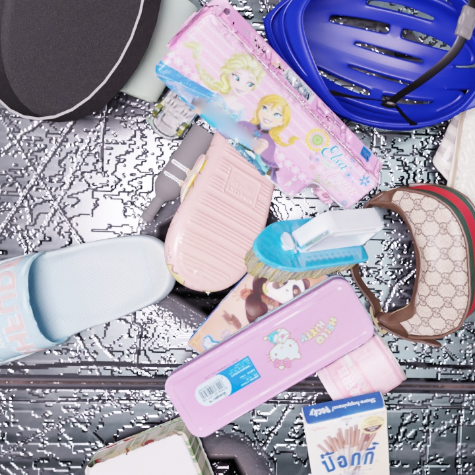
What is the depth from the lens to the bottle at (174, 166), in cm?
63.3
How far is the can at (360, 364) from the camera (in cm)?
63.8
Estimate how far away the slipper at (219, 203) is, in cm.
61.8
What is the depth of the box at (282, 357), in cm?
61.1
